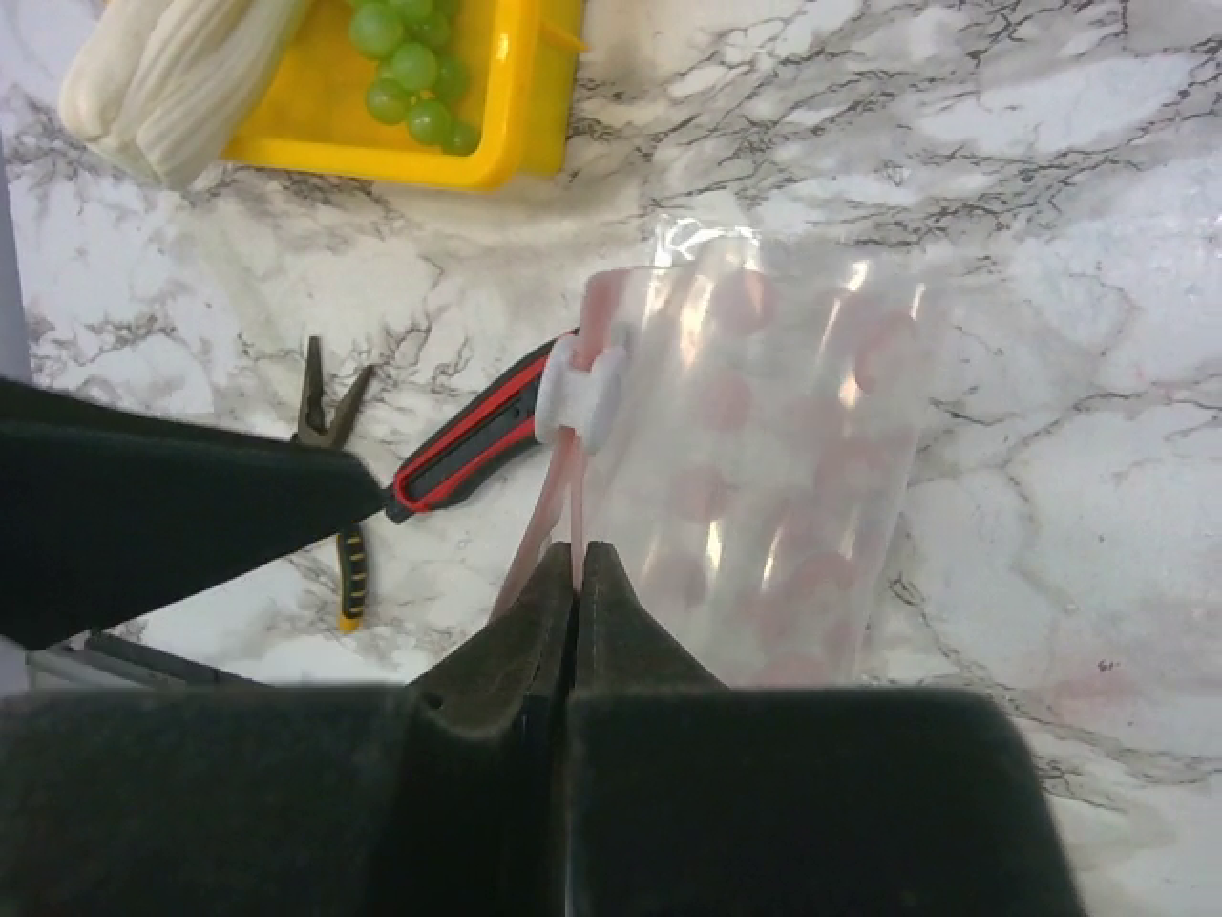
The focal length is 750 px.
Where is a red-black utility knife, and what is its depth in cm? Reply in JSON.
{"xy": [489, 430], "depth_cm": 34.4}
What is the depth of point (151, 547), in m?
0.14
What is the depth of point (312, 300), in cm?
40.8
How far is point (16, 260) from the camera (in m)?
0.56
